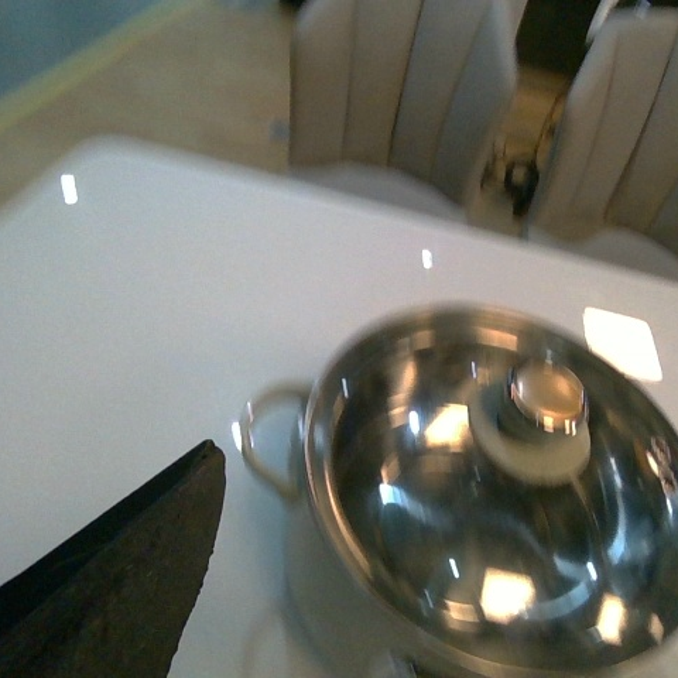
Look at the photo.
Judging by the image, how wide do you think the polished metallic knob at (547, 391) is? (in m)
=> 0.043 m
